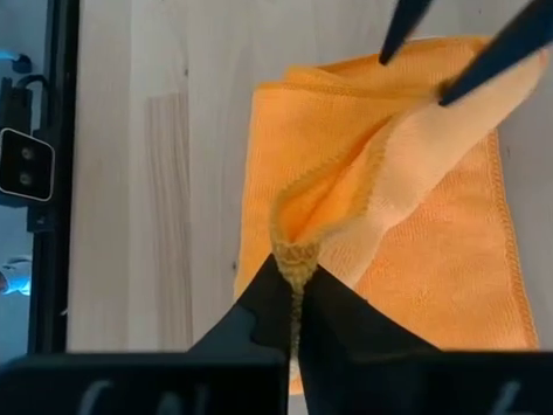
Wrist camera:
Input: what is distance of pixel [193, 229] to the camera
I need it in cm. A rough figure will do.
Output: Approximately 26 cm.
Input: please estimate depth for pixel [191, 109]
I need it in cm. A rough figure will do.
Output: I'd say 27 cm.
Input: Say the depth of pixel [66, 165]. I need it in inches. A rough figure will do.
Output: Estimated at 11 in.
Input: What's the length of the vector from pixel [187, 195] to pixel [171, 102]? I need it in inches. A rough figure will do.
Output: Approximately 3 in.
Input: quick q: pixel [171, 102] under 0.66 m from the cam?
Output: yes
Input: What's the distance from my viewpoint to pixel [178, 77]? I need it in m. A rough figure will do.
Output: Pixel [178, 77] sits about 0.28 m away.
